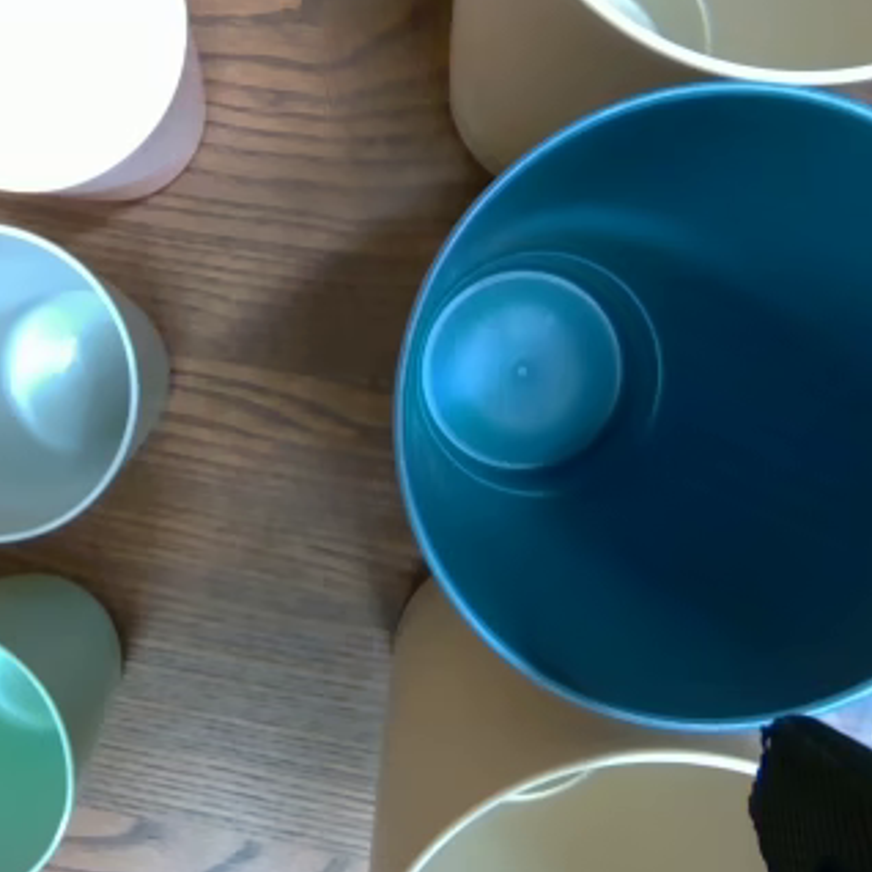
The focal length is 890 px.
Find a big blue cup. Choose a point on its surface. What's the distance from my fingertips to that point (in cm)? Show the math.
Where the fingertips would meet: pixel (318, 745), depth: about 9.5 cm
Big blue cup: pixel (728, 390), depth: about 21.5 cm
Ahead = object depth - fingertip depth = 21.5 - 9.5 = 12.0 cm
Right of the fingertips: about 9.8 cm
Down from the fingertips: about -4.3 cm
Straight-line distance = sqrt(ahead^2 + right^2 + down^2) = sqrt(12.0^2 + 9.8^2 + (-4.3)^2) = 16.1 cm
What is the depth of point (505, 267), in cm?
27.5
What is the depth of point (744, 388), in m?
0.207
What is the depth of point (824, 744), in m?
0.085
